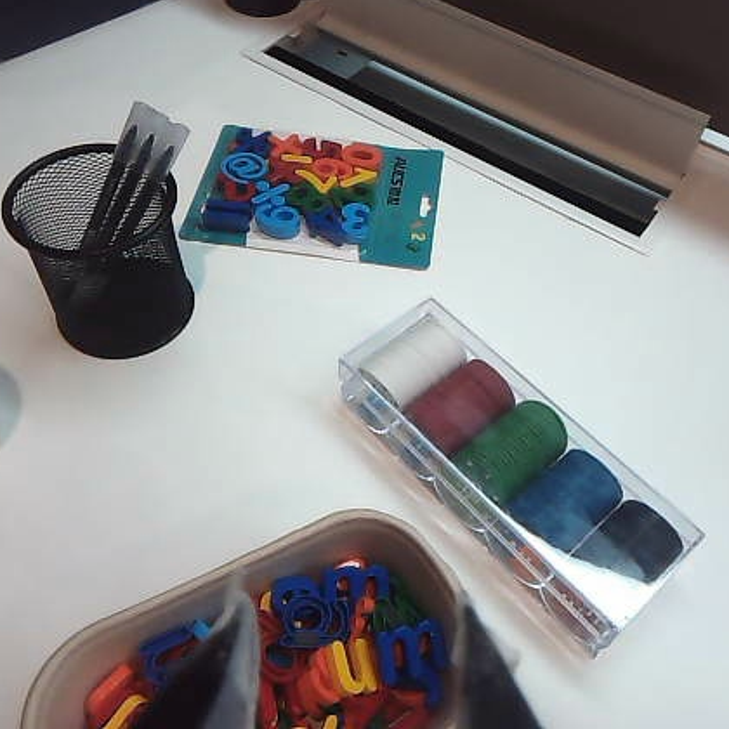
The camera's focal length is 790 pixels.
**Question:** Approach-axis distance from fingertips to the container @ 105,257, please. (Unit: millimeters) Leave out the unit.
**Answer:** 307

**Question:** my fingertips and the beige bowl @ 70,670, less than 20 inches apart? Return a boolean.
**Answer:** True

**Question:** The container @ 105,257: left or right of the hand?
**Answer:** left

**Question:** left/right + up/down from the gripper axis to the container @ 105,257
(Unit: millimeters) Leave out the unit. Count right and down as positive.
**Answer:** (-168, 114)

